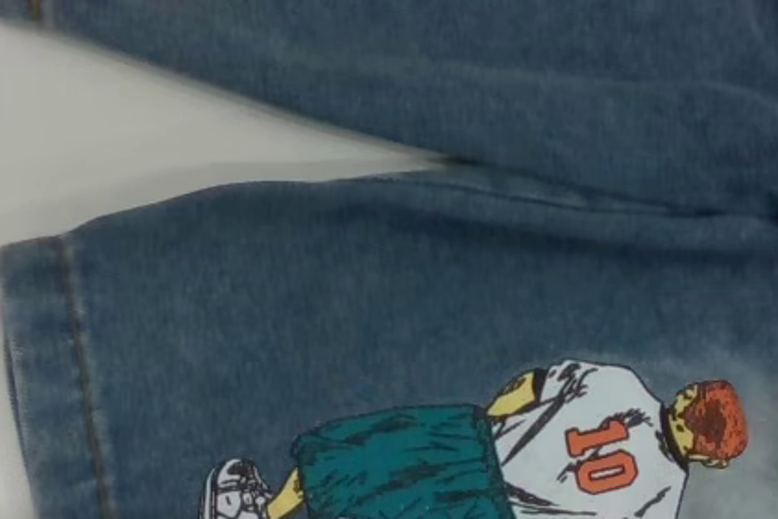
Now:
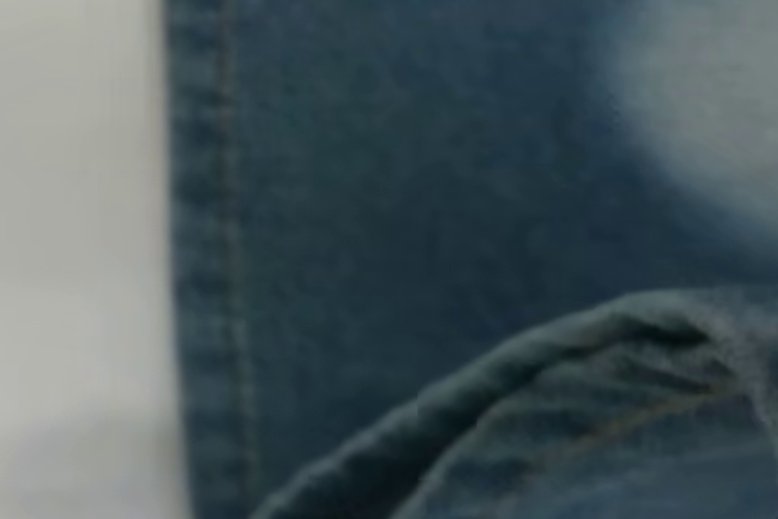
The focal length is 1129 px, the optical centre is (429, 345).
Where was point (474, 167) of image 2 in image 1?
out of view
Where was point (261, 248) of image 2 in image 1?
out of view
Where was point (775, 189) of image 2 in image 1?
out of view
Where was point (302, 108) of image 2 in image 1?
out of view
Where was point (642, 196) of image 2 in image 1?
out of view
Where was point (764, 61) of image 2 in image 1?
out of view
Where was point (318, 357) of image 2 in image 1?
out of view
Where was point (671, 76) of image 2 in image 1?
out of view
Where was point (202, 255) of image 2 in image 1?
out of view
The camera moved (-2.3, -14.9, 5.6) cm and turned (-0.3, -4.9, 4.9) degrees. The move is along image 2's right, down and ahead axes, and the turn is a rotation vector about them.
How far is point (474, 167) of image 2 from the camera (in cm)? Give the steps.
In image 1: out of view, so can't triangulate
Depth ≈ 27.4 cm
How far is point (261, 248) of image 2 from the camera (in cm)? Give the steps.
In image 1: out of view, so can't triangulate
Depth ≈ 26.9 cm
